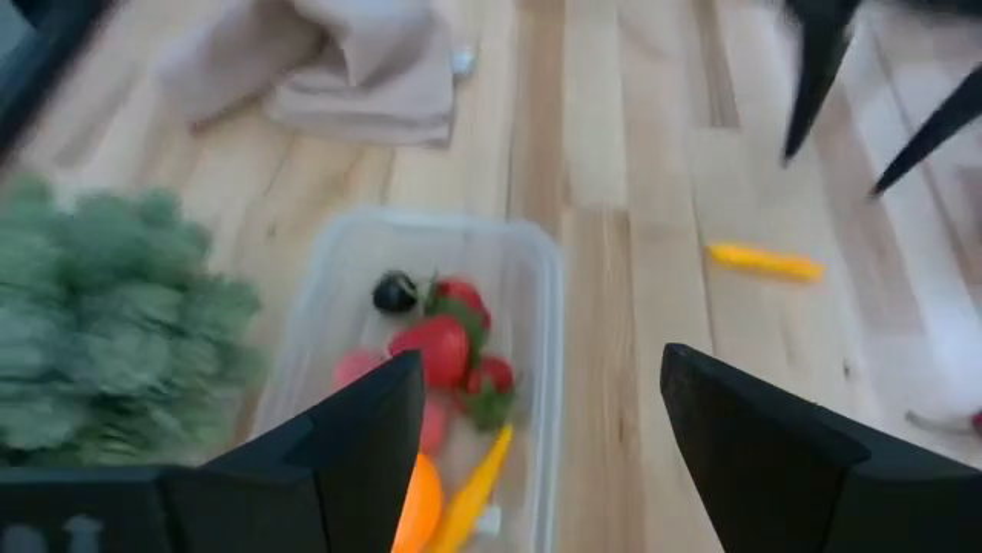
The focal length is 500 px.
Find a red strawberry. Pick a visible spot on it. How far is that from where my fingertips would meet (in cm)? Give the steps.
Where the fingertips would meet: pixel (541, 368), depth ≈ 11.0 cm
Red strawberry: pixel (438, 337), depth ≈ 22.9 cm
Ahead = object depth - fingertip depth = 22.9 - 11.0 = 11.9 cm
Right of the fingertips ≈ -3.7 cm
Down from the fingertips ≈ 0.6 cm
Total distance = √(ahead² + right² + down²) = √(11.9² + (-3.7)² + 0.6²) = 12.5 cm
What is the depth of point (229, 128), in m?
0.34
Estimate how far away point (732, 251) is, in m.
0.30
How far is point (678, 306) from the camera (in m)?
0.29
